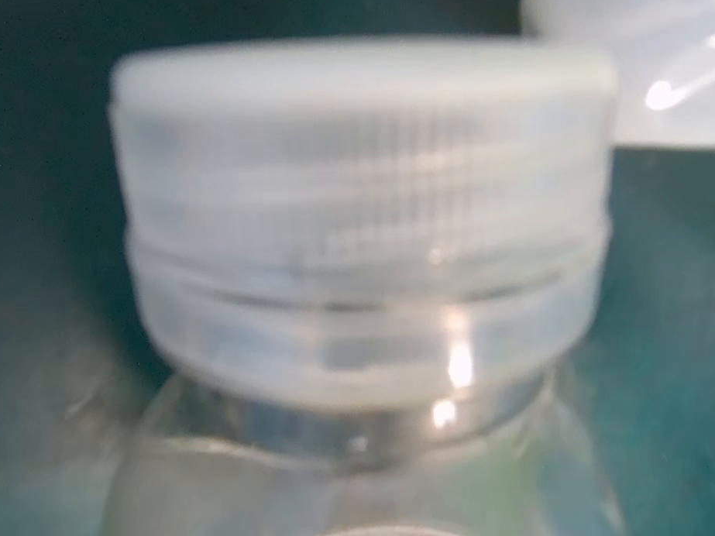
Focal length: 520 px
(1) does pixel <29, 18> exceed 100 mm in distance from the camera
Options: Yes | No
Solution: No
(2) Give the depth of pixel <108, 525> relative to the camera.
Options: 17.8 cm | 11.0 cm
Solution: 11.0 cm
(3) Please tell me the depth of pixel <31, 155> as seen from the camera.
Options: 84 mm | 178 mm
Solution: 84 mm
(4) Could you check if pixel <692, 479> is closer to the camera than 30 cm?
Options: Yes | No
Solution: Yes
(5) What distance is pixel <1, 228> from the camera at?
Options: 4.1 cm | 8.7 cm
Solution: 8.7 cm
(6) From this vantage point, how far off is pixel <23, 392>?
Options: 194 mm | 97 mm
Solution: 97 mm
